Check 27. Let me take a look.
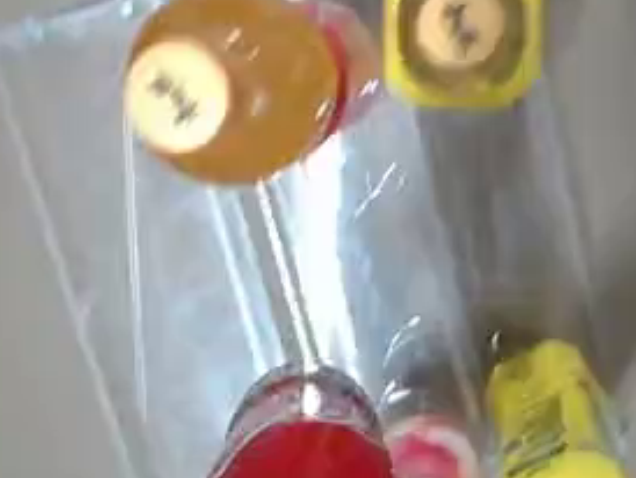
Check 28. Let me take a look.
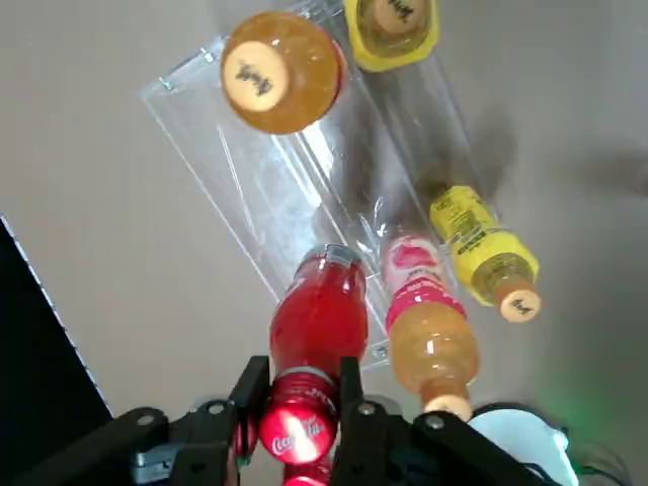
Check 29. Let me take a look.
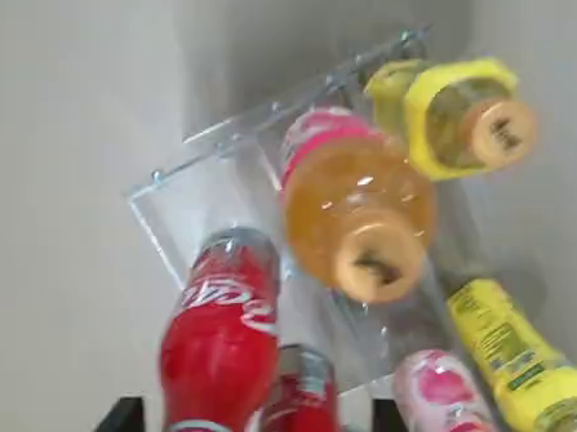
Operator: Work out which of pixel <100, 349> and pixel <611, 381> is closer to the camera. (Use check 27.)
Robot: pixel <100, 349>
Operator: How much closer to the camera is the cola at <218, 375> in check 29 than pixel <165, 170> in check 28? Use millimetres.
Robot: 325
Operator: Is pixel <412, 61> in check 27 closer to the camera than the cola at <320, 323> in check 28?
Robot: no
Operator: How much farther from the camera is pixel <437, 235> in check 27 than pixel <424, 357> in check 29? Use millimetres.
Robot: 126
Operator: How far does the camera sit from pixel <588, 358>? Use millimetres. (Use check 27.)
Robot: 536
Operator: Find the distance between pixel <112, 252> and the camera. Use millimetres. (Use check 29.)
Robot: 479
